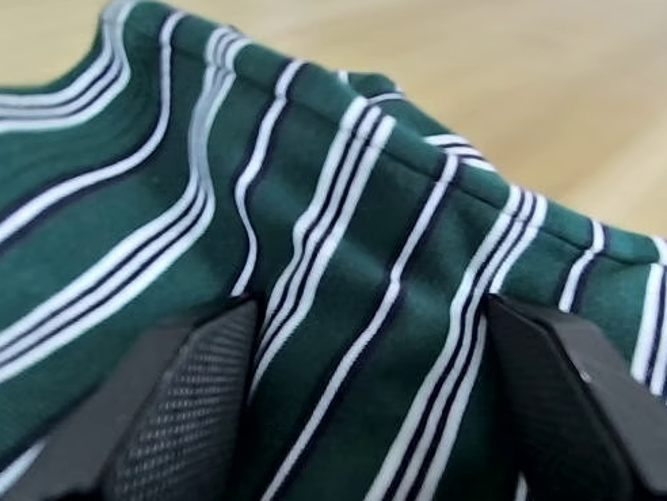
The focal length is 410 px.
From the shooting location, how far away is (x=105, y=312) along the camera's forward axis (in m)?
0.08

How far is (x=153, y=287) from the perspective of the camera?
0.09 meters

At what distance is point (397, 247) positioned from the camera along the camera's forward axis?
10.1 centimetres

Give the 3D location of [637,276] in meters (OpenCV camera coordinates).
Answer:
(0.073, 0.006, 0.098)

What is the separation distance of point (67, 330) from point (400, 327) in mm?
68

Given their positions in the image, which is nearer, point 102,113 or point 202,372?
point 202,372

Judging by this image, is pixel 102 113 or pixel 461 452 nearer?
pixel 461 452

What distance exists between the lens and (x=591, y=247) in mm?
100

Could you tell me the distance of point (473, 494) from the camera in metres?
0.07

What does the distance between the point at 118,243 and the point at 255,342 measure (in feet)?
0.12

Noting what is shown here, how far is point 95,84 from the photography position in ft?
0.36

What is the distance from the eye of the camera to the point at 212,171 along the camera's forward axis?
10.8 centimetres

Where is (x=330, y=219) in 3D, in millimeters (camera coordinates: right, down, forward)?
(-1, -8, 102)

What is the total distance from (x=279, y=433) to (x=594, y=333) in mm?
60

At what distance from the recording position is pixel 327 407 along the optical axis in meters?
0.08

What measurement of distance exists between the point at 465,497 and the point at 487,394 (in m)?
0.02

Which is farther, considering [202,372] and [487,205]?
[487,205]

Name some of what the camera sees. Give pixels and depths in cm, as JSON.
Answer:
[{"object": "striped fabric", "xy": [357, 238], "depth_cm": 10.1}]
